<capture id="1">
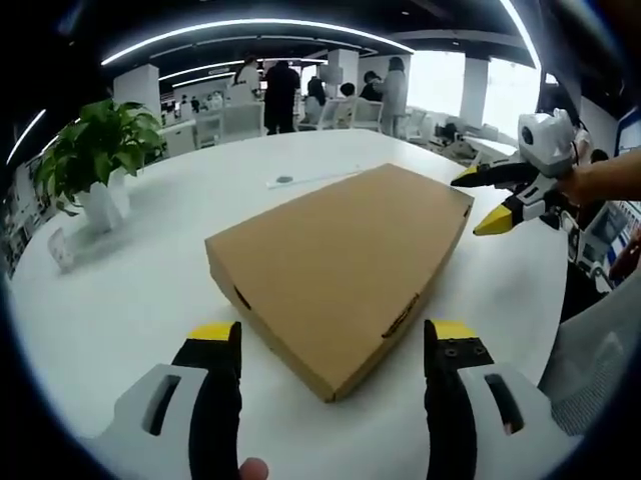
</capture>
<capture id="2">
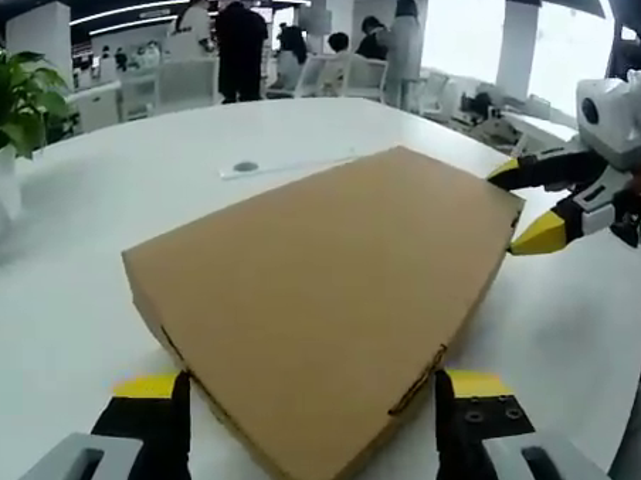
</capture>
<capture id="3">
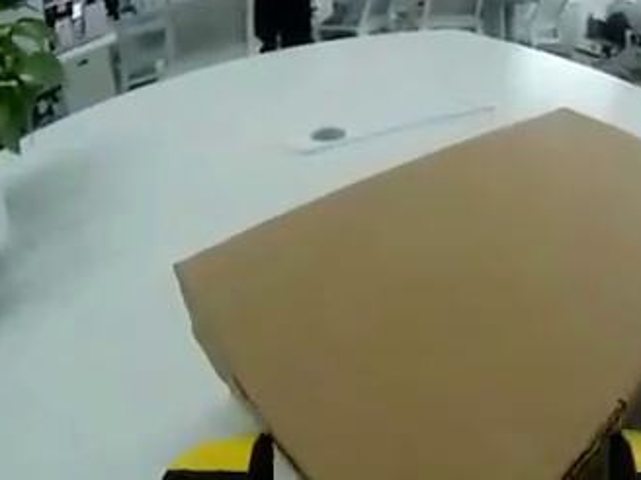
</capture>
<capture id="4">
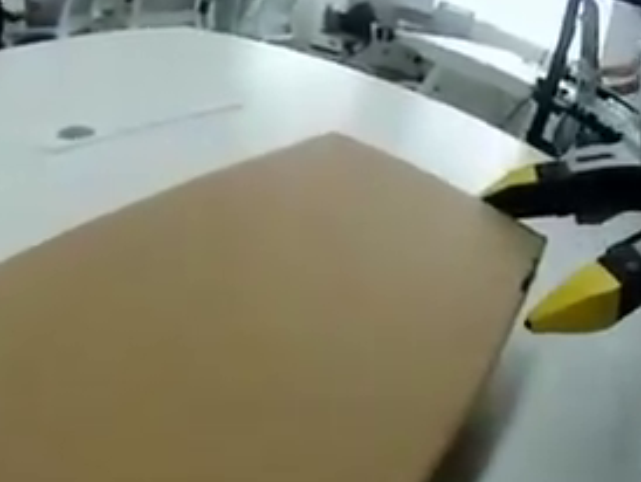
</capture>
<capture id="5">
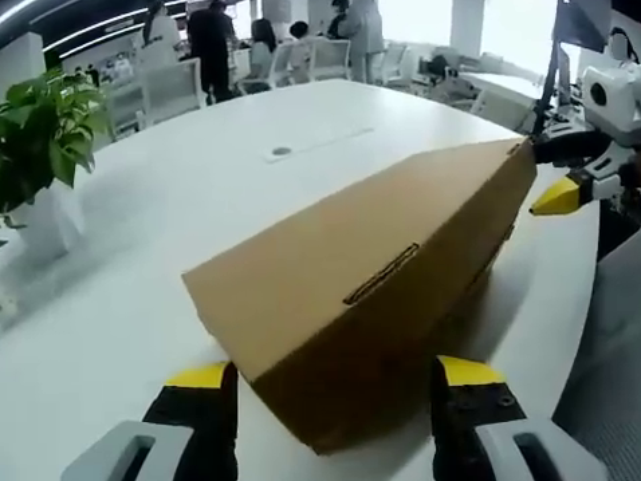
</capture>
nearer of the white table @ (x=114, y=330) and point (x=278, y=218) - the white table @ (x=114, y=330)
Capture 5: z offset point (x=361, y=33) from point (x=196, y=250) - 208 cm
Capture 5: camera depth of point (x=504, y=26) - 274 cm
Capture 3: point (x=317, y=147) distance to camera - 45 cm
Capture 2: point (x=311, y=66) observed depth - 245 cm
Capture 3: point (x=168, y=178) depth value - 45 cm
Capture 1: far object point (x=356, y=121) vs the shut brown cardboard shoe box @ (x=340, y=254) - point (x=356, y=121)
